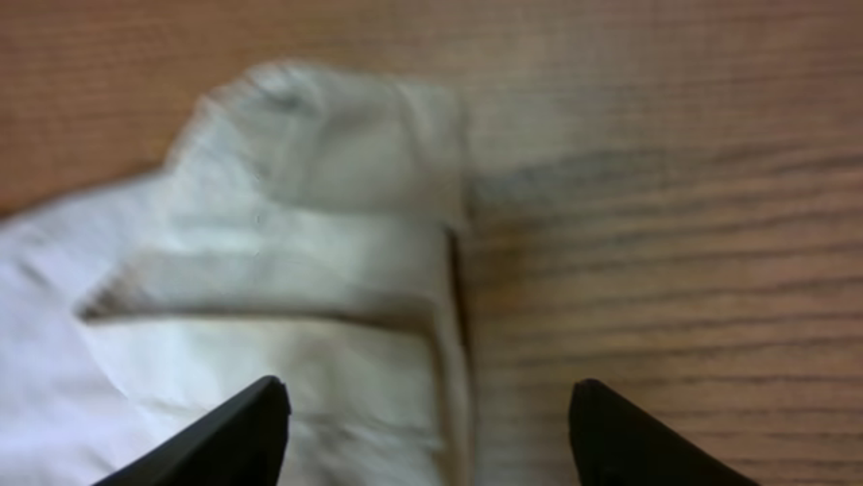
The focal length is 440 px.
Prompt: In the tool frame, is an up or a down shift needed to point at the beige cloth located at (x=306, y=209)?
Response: up

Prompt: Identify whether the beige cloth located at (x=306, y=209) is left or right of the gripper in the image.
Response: left

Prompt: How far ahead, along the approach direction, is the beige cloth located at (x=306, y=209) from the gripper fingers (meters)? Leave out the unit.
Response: 0.065

